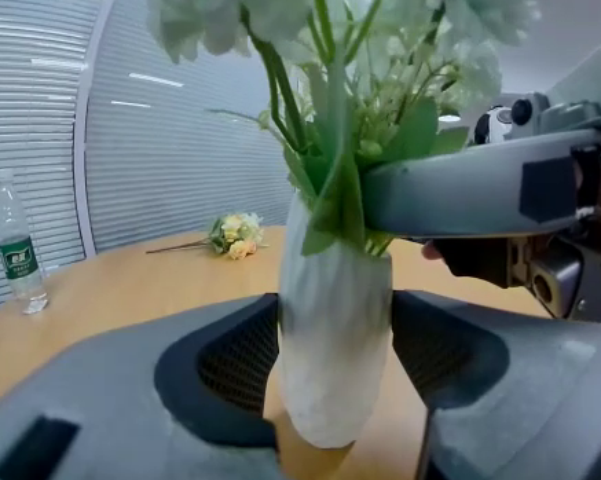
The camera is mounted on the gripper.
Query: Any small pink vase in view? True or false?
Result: false
Query: Point to the white ribbed vase.
Result: (332, 354)
Query: If you measured straight from the point at (186, 164) to the point at (179, 125) with a ruler, what would you get (cm)? A rough figure will do. Just the number.
Result: 15
Query: Give me the range from the camera to the point at (223, 62). (in cm) A rough figure will do. Just the number.
Result: 69
